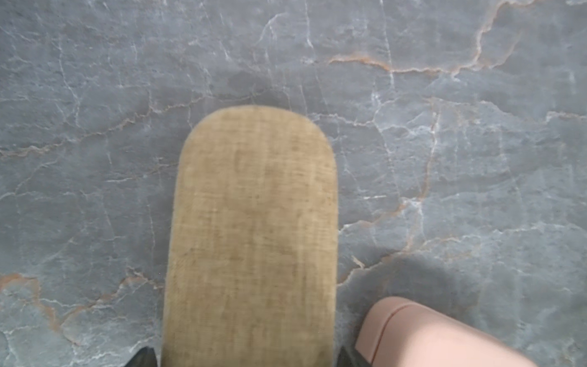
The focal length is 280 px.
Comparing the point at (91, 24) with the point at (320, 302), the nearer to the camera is the point at (320, 302).
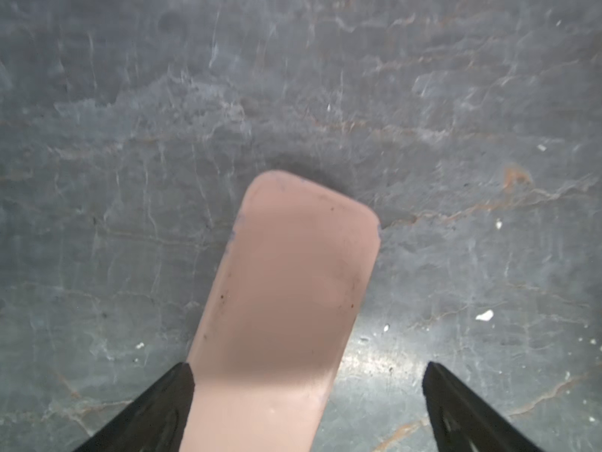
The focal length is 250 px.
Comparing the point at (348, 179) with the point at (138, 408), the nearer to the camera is the point at (138, 408).
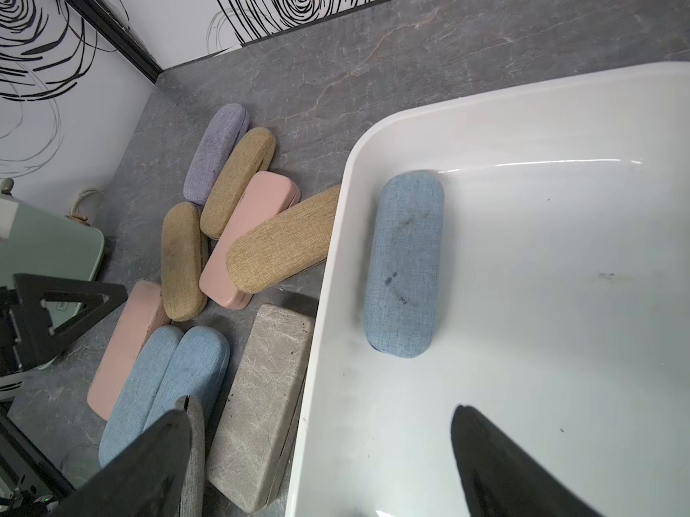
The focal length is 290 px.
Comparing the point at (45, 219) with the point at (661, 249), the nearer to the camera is the point at (661, 249).
